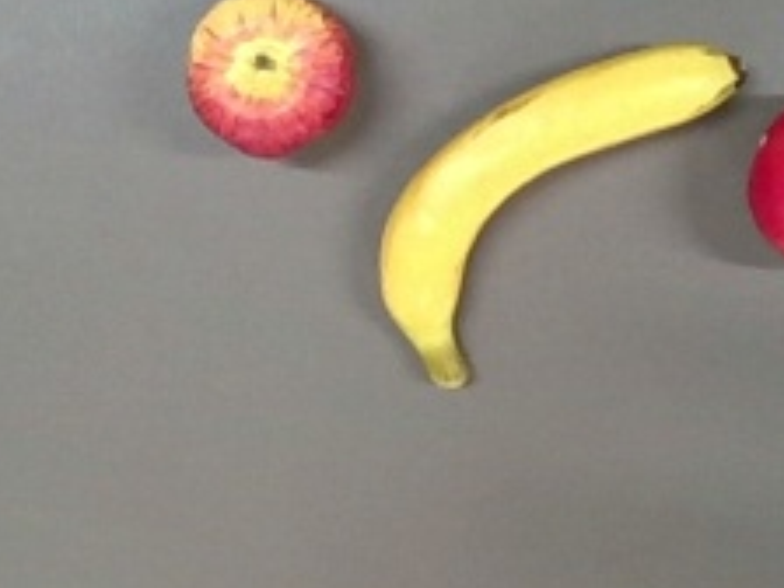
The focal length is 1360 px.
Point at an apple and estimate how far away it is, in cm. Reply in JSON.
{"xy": [271, 50], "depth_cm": 55.4}
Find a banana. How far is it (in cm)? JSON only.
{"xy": [642, 92], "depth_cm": 57.0}
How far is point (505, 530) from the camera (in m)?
0.642
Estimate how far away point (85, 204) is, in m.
0.635
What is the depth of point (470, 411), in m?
0.635
